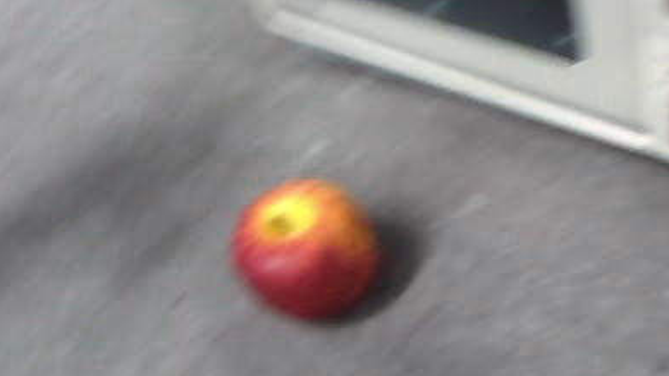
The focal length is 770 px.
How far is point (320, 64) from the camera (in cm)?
55.7
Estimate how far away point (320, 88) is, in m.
0.542
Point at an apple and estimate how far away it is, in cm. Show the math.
Position in the image: (308, 246)
Edges: (261, 194), (351, 307)
Apparent size = √((351 - 261)² + (307 - 194)²) = 144 px
Actual size ≈ 7.6 cm
Distance from the camera = focal length · actual size / apparent size = 770 · 7.6 / 144 = 40.6 cm
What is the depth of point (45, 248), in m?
0.519
